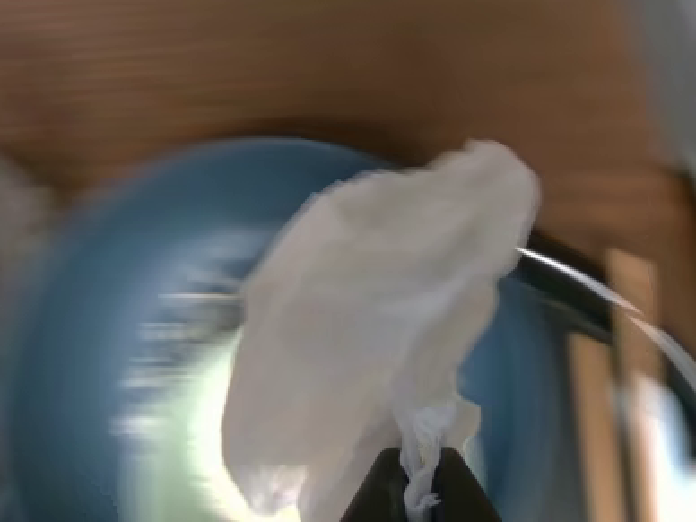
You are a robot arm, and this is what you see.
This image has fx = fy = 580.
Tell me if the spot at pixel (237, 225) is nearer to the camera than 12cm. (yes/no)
no
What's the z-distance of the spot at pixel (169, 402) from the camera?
Its depth is about 25.9cm.
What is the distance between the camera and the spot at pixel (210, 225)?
It's roughly 25.7cm from the lens.
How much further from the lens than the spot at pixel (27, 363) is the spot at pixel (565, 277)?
It's 4.7cm deeper.
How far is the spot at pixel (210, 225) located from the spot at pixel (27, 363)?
approx 8.5cm
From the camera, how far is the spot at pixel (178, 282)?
I'd estimate 26.3cm.
